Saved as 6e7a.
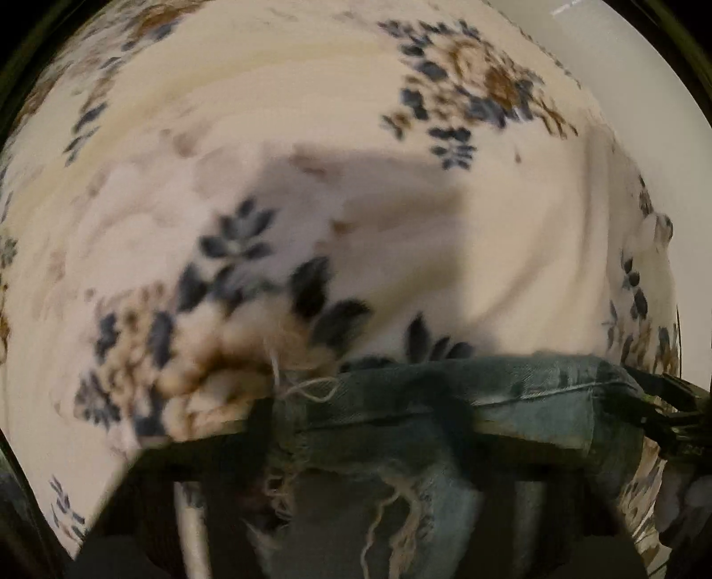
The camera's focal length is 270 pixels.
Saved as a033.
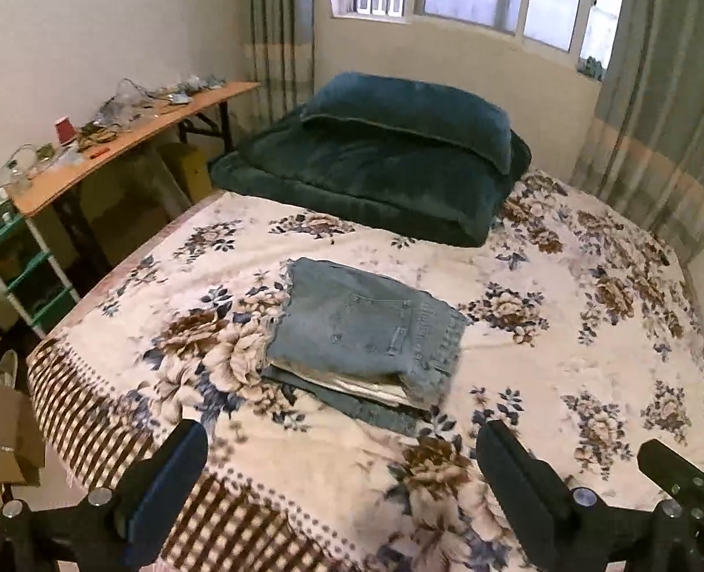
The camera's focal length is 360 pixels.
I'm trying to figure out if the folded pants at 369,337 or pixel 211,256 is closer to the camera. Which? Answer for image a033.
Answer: The folded pants at 369,337
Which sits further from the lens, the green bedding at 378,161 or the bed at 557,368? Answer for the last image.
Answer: The green bedding
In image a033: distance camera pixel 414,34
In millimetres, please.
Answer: 1431 mm
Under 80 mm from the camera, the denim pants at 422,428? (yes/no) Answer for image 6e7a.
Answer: No
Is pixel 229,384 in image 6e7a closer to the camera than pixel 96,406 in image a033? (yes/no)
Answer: Yes
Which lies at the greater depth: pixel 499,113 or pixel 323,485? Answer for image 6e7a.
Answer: Pixel 499,113
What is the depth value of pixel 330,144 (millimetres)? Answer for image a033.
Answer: 1038 mm
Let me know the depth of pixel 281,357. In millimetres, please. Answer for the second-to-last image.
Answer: 108 mm
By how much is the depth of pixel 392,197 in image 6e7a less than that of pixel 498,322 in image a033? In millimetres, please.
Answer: 671 mm
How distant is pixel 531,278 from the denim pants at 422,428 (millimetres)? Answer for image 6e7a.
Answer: 95 mm
